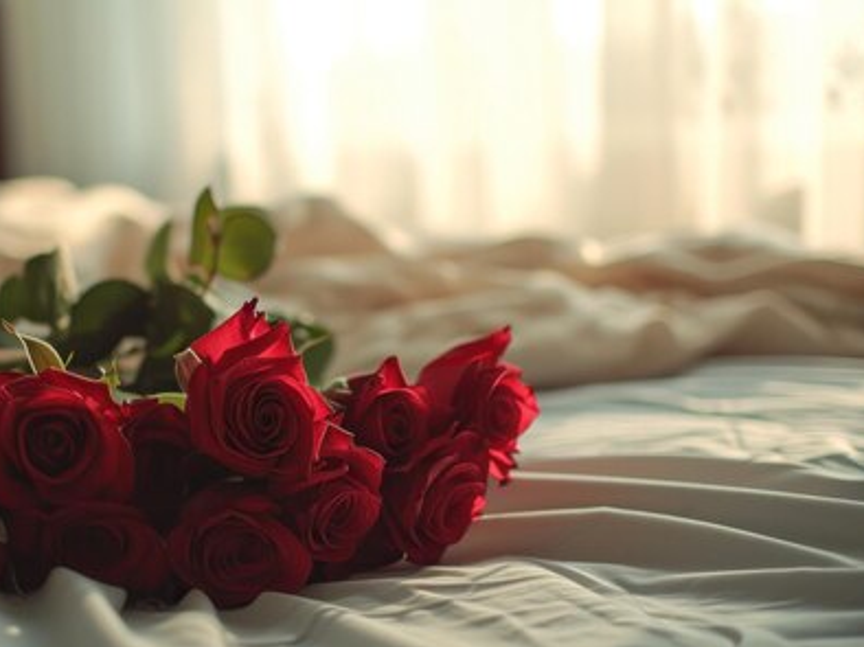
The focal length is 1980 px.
What's the camera depth reading for the green leaf at [169, 334]?
Answer:
About 35.6 inches from the camera.
What's the camera depth reading for the bouquet of red roses at [183, 472]?
Answer:
About 30.3 inches from the camera.
What's the camera depth reading for the point at [303, 441]?
Answer:
About 28.7 inches from the camera.
What's the camera depth reading for the red rose at [253, 400]?
Answer:
About 28.6 inches from the camera.
What's the camera depth reading for the point at [569, 538]?
Answer:
About 32.1 inches from the camera.
What's the camera depth reading for the point at [457, 450]?
Answer:
About 31.2 inches from the camera.
